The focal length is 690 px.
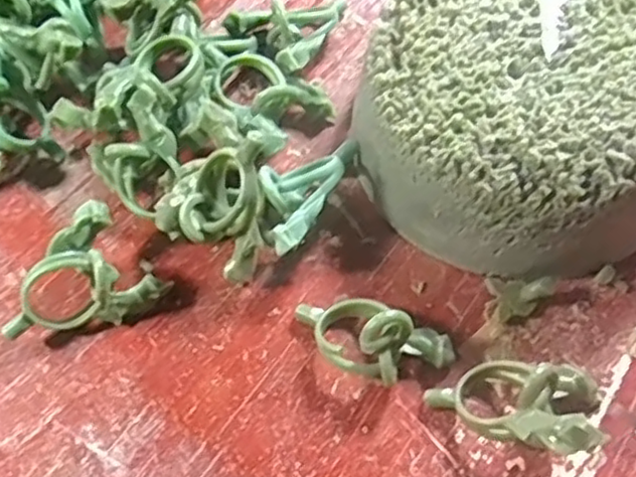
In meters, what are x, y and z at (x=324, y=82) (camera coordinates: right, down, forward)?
(0.002, -0.058, 0.257)

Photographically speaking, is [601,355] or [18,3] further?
[18,3]

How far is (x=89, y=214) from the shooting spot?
0.21m

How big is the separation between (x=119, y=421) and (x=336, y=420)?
0.06m

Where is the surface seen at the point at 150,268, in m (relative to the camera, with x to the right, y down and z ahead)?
(-0.055, 0.010, 0.226)

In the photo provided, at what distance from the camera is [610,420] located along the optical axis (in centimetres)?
19.9

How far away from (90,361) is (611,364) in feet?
0.52

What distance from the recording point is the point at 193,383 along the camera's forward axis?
0.21m

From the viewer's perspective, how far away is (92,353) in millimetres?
214

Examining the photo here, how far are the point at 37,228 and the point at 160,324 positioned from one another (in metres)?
0.06

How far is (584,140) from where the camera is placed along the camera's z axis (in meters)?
0.19

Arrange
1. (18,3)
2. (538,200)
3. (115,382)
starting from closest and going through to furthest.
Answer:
(538,200)
(115,382)
(18,3)

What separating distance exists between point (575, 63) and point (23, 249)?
184 millimetres

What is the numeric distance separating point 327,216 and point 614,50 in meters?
0.10

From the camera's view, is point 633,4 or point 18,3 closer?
point 633,4

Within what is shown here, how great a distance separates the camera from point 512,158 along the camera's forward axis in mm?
189

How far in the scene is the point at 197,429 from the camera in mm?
202

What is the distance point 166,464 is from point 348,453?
0.172 feet

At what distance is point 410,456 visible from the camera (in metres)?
0.20

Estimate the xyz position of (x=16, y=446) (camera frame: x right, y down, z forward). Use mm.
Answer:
(-88, 61, 202)

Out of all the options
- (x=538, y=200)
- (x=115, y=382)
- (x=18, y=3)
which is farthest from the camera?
(x=18, y=3)

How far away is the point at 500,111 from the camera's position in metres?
0.20

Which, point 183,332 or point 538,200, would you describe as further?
point 183,332
